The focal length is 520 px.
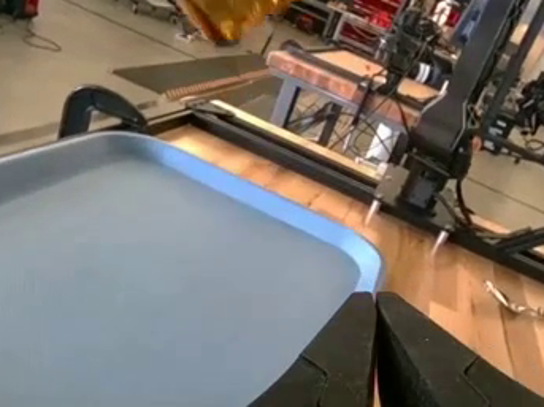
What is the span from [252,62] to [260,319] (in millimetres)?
5499

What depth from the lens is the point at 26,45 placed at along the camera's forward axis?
3780 mm

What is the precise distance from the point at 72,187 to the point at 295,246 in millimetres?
230

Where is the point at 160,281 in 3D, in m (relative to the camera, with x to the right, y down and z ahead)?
(-0.090, 0.064, 0.434)

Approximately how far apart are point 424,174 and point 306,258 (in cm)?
27.2

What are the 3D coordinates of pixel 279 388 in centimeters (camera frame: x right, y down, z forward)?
(0.1, 2.3, 6.4)

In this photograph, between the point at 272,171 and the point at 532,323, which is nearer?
the point at 532,323

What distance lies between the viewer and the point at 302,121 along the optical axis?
2.20 m

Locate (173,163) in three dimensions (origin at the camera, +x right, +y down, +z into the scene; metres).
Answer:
(-0.114, -0.047, 0.632)

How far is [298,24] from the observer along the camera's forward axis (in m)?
4.89

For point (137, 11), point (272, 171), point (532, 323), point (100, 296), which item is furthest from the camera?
point (137, 11)

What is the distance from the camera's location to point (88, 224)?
0.47 m

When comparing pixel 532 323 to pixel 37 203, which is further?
pixel 532 323

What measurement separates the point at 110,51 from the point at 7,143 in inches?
83.47

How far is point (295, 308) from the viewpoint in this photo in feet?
1.50

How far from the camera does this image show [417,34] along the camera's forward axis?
1636 mm

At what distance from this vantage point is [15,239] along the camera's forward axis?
1.379 ft

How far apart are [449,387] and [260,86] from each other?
502.0 cm

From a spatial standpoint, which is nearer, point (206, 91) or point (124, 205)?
point (124, 205)

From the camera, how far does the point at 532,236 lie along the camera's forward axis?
69.8 centimetres

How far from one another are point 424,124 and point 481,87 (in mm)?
87

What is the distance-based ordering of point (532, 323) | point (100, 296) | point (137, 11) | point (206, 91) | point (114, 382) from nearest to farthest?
point (114, 382), point (100, 296), point (532, 323), point (206, 91), point (137, 11)

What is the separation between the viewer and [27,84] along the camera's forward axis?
3.15 meters
